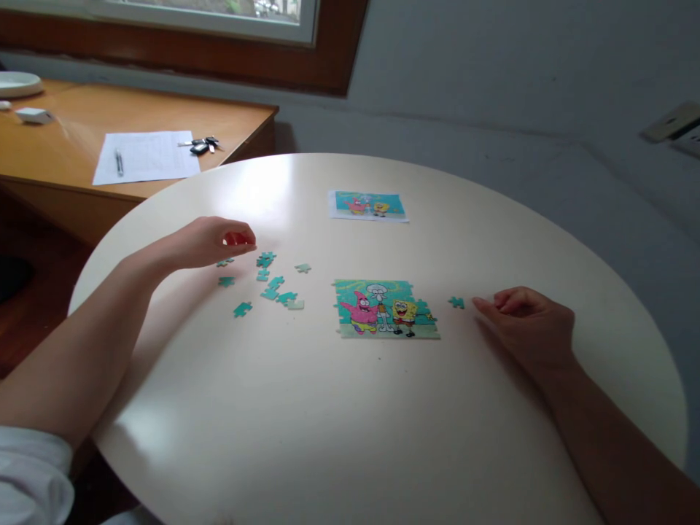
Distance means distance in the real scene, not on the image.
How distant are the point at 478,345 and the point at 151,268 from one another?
0.372 meters

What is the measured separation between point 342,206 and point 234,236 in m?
0.230

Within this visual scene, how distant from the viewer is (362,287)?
0.325 metres

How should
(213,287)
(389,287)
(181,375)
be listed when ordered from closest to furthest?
(181,375)
(213,287)
(389,287)

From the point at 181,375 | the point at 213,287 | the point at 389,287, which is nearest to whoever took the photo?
the point at 181,375

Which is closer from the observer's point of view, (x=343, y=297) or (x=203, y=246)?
(x=203, y=246)

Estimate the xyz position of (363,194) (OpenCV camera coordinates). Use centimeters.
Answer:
(2.4, -17.9, 48.4)

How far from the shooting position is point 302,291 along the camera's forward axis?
300 millimetres

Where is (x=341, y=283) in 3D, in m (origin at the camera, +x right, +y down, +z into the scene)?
(-0.012, 0.039, 0.321)

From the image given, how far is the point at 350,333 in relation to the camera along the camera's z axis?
0.277 m

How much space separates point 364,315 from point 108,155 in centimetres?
70.4

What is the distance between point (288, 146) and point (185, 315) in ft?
3.758

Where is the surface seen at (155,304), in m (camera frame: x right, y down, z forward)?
(-0.225, 0.066, 0.232)

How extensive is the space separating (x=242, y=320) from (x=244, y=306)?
23 mm

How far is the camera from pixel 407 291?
0.339 metres

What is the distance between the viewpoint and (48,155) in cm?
94.9

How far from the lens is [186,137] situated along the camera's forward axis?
0.555 metres

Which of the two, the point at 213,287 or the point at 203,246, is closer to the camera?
the point at 203,246

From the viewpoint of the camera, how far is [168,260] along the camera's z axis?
0.186 meters

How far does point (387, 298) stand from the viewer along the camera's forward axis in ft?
1.059

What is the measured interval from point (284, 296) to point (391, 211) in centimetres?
30.0

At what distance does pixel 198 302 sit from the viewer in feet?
0.820
